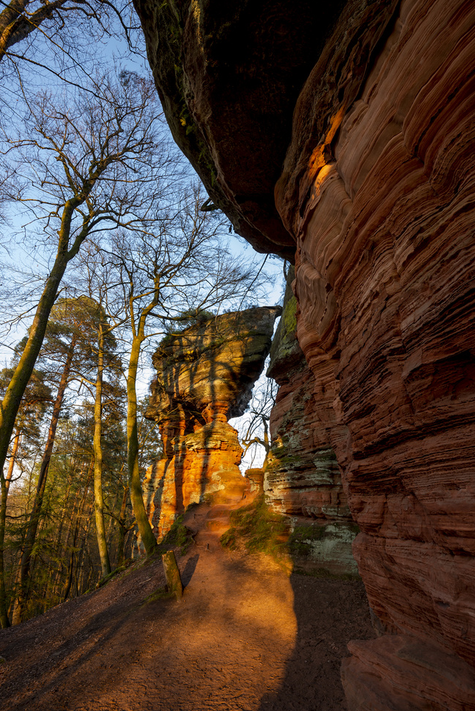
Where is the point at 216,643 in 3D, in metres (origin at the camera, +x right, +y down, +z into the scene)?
(-0.33, 4.58, 4.83)

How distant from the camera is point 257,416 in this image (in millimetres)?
18169

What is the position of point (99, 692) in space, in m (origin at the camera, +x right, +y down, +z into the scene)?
(-1.79, 4.38, 3.92)

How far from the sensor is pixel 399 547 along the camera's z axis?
117 inches

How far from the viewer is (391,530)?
3.16 m

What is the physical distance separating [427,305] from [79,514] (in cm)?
2228

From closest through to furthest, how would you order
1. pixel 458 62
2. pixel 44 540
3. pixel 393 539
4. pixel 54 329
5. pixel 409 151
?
pixel 458 62 → pixel 409 151 → pixel 393 539 → pixel 44 540 → pixel 54 329

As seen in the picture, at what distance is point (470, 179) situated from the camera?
214 cm

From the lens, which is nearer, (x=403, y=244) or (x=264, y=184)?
(x=403, y=244)

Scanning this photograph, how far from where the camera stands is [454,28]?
6.88 ft

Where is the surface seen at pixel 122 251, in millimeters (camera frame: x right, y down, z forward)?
(-4627, -4181, 12319)

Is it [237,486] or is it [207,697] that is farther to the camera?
[237,486]

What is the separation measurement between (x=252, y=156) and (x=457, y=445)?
220 inches

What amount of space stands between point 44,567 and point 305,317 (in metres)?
18.7

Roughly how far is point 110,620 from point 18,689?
2.08m

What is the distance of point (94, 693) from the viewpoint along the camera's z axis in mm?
3911

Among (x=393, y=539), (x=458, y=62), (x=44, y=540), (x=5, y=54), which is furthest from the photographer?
(x=44, y=540)

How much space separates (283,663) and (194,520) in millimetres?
9032

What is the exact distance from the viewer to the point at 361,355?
11.2 ft

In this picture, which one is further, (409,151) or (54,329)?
(54,329)

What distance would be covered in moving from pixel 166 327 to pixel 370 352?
11.4 m

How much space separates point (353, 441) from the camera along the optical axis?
3766mm

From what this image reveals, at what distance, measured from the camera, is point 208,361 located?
18070 mm
